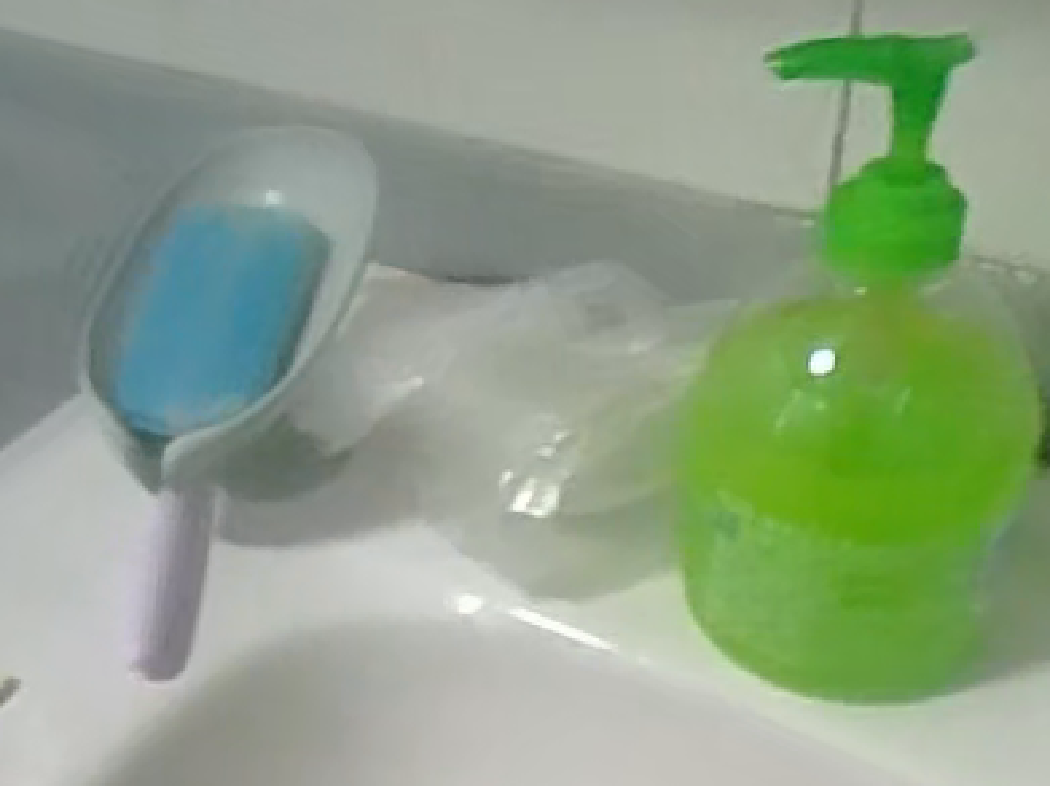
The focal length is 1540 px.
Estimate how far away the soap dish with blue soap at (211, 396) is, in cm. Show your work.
Edges: (252, 128), (168, 680)
Real size ≈ 17.1 cm
Apparent size = √((252 − 168)² + (680 − 128)²) = 558 px
Distance from the camera = focal length × real size / apparent size = 1540 × 17.1 / 558 = 47.2 cm
